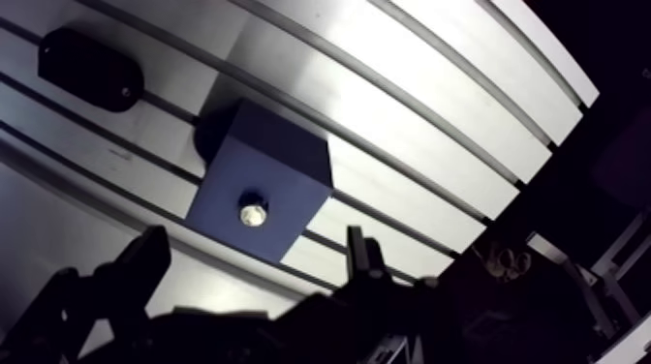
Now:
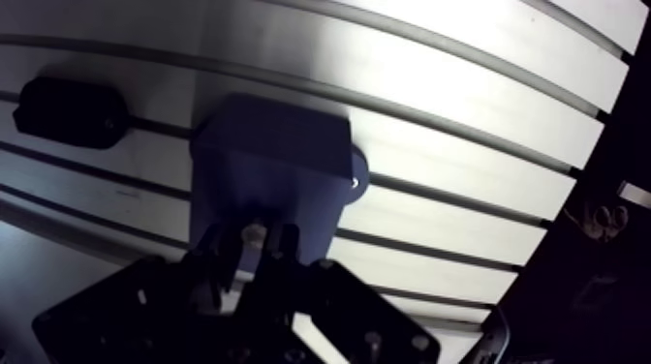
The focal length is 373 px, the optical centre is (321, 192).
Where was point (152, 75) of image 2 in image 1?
[177, 62]
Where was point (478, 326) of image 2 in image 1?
hidden
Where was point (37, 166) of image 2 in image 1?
[35, 107]
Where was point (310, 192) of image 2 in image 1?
[296, 196]
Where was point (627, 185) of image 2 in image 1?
[536, 235]
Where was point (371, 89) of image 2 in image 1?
[349, 124]
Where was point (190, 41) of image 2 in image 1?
[219, 45]
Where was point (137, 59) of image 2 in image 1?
[167, 44]
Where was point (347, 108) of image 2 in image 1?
[326, 133]
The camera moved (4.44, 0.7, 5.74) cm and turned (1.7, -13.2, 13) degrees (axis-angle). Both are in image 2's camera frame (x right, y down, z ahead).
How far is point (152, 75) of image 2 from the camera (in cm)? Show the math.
Same point in image 1: (177, 62)
Lens distortion: too large to triangulate
Depth by eye: about 21.6 cm
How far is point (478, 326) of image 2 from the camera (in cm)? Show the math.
Same point in image 1: hidden, so can't triangulate
Depth by eye: about 32.7 cm
